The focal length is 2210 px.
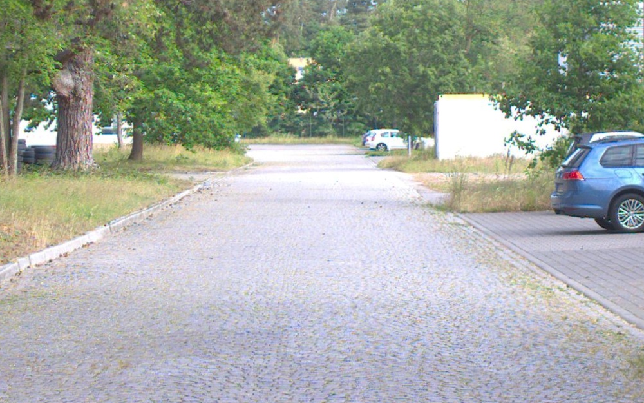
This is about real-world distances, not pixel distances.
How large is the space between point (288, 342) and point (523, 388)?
2.88 m

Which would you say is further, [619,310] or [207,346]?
[619,310]

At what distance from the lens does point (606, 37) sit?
45771 mm

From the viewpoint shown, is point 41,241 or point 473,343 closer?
point 473,343

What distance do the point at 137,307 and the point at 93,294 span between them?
6.13ft

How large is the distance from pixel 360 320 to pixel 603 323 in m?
2.23

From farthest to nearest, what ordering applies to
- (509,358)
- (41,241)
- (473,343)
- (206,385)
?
(41,241), (473,343), (509,358), (206,385)

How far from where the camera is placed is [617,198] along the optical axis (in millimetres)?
34215

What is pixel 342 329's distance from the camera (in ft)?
57.0

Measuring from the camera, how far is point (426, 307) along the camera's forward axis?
777 inches

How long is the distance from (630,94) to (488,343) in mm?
29810

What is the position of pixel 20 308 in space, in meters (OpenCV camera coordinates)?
(-2.74, 0.97, 20.04)

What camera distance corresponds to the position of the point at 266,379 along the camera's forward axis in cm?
1368

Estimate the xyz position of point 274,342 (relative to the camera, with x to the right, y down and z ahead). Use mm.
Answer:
(-347, 1020, 16082)

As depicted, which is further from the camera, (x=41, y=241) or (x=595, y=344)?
(x=41, y=241)

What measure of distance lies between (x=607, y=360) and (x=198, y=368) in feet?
10.2

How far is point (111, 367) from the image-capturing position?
14635mm

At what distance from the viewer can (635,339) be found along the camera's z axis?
17777 millimetres

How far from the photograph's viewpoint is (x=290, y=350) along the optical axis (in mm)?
15572

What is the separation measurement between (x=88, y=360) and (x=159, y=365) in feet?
2.69

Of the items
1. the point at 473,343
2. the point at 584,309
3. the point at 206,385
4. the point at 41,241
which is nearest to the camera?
the point at 206,385

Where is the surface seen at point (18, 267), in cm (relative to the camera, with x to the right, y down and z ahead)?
(-335, 72, 2430)

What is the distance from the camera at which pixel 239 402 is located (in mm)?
12548
